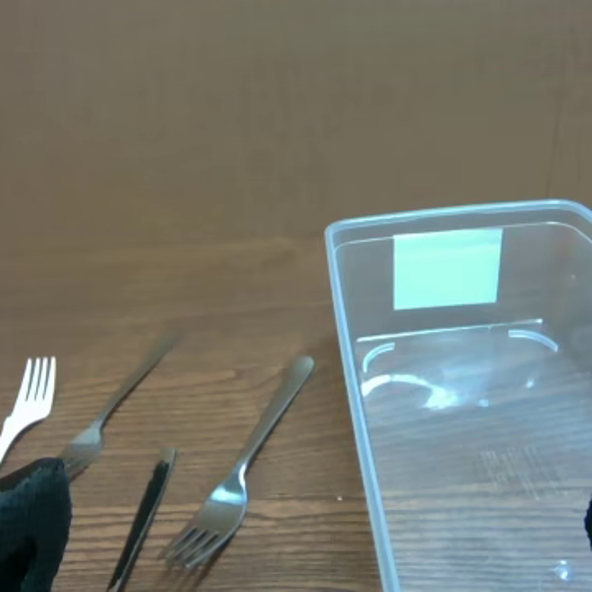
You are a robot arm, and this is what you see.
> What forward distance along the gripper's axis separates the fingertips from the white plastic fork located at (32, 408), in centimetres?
approx. 23.5 centimetres
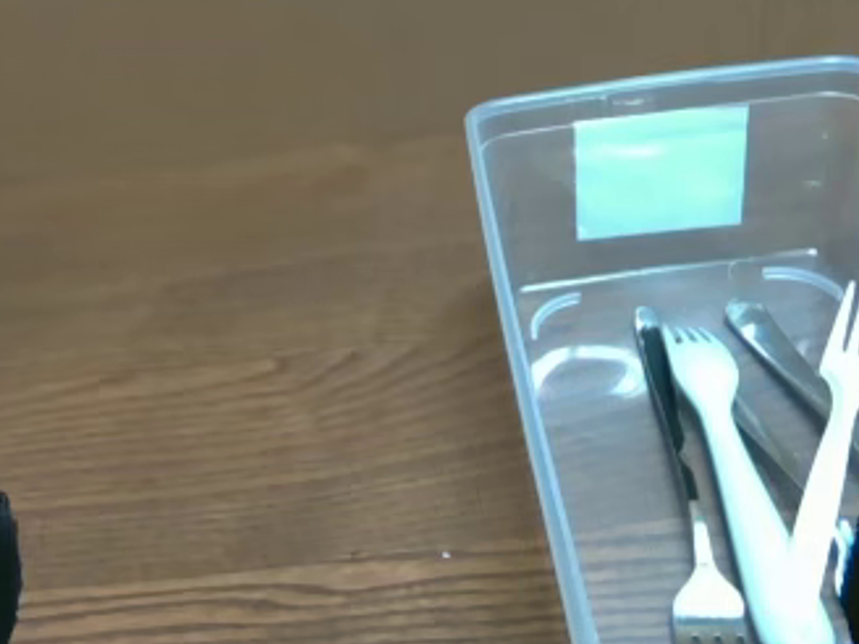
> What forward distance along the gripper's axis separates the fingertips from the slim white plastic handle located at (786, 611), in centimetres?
approx. 10.9 centimetres
